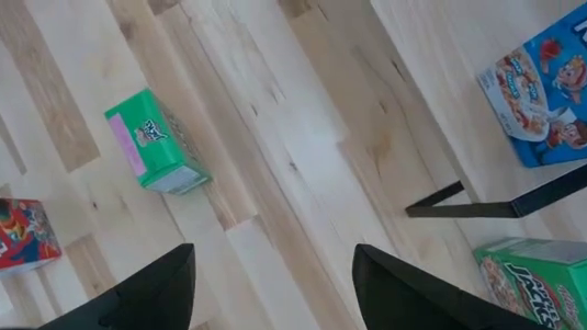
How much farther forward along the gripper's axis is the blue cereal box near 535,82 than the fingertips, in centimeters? 11.6
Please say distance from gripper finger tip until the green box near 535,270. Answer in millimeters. 303
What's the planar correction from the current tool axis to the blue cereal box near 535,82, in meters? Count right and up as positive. [+0.158, +0.048]
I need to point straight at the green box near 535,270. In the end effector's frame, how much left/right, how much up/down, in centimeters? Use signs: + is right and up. [+23.6, -10.3]
